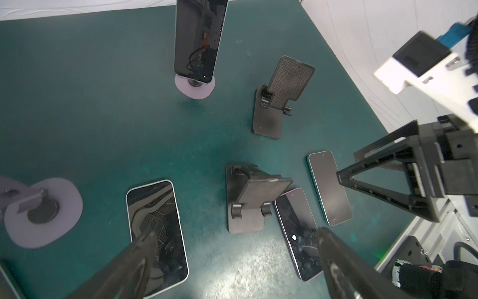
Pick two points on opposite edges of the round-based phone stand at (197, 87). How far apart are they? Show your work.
Actual size ≈ 7.9 cm
Opposite edges: (176, 86), (213, 88)
Size in the image = sqrt((213 - 176)^2 + (88 - 86)^2) = 37 px
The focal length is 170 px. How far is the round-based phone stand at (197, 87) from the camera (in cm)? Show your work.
Distance from the camera = focal length * actual size / size in the image = 170 * 7.9 / 37 = 36.3 cm
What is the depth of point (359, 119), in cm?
47.9
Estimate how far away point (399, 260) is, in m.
0.366
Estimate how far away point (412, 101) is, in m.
0.467
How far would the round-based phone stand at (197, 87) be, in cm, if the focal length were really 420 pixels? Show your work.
Distance from the camera = focal length * actual size / size in the image = 420 * 7.9 / 37 = 89.7 cm
